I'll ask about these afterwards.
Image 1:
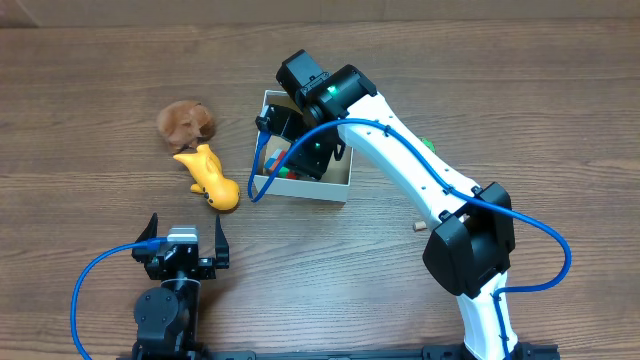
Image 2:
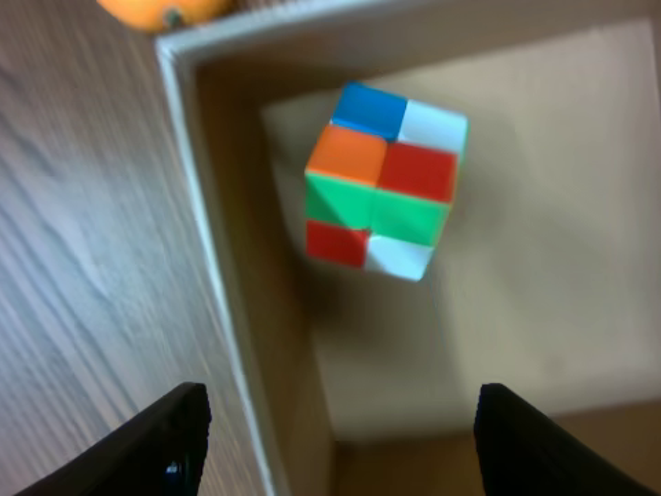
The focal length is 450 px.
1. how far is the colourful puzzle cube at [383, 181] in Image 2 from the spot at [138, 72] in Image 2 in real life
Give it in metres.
0.144 m
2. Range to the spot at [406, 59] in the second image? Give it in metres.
0.183 m
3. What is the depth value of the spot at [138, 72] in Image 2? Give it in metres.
0.216 m
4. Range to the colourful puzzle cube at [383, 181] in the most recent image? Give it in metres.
0.148 m
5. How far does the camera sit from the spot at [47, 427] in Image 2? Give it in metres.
0.249 m
